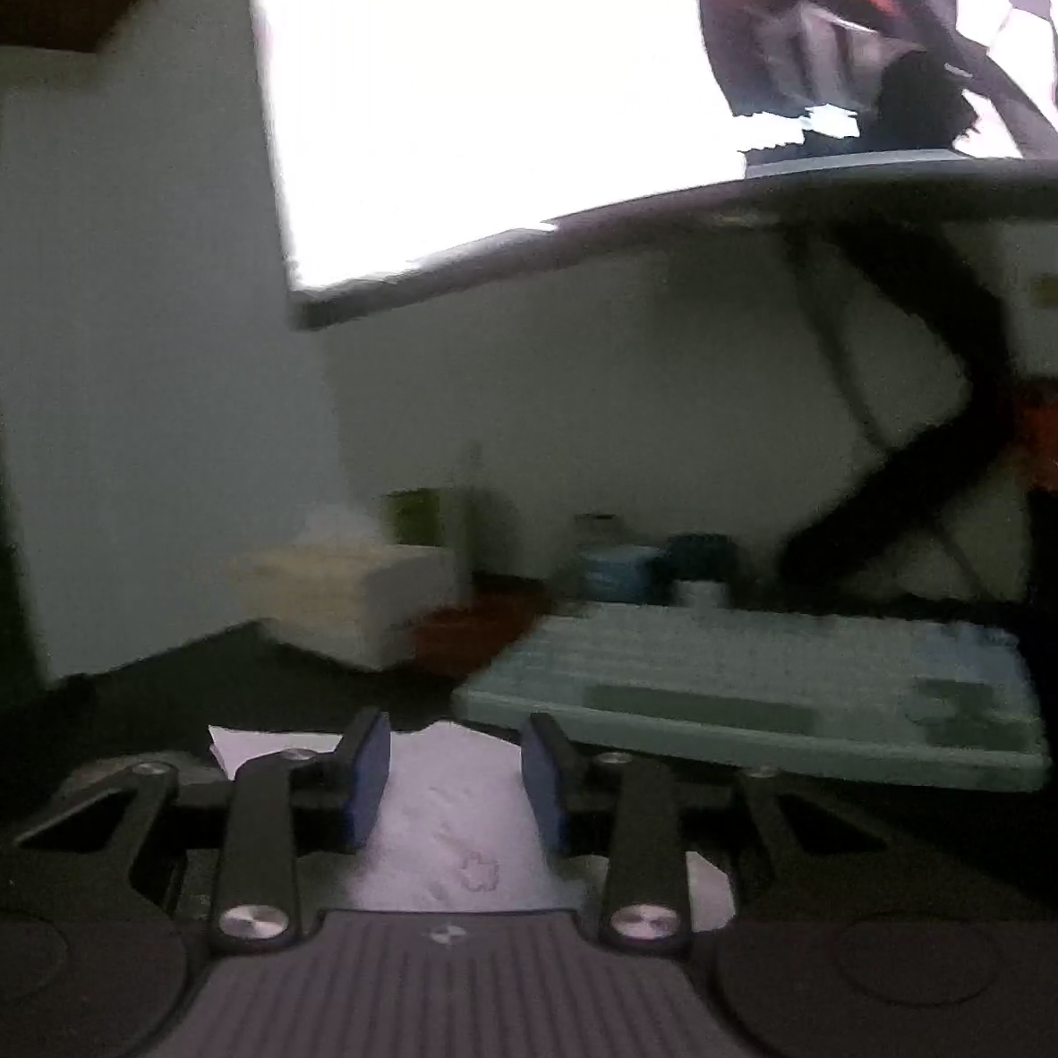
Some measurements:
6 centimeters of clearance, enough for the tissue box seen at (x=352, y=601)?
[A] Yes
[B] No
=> B
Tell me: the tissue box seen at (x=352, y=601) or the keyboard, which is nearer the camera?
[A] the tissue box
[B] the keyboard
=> B
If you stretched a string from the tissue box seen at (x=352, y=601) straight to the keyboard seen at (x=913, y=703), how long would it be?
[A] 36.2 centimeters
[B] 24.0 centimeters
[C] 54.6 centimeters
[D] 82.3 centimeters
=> A
